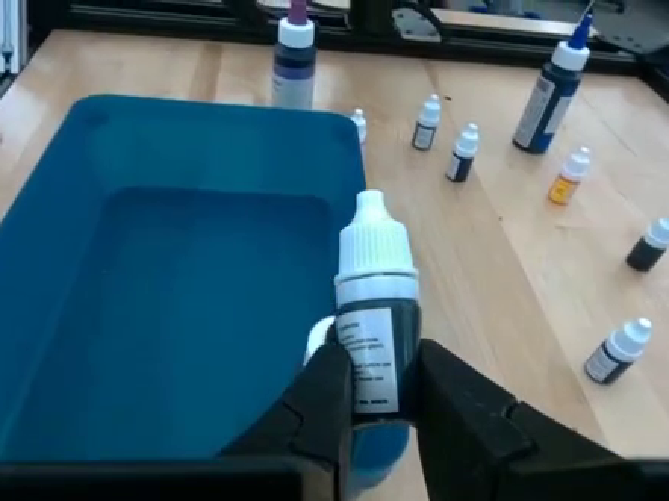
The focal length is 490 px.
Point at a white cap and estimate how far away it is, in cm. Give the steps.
Position in the image: (627, 341)
Endpoints: (614, 356), (649, 321)
Size in the image = sqrt((649 - 614)^2 + (356 - 321)^2) = 49 px
Physical size ≈ 2.7 cm
Depth = focal length * physical size / size in the image = 490 * 2.7 / 49 = 27.0 cm
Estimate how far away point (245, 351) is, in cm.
27.6
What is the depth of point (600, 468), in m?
0.043
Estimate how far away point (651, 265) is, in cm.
36.3
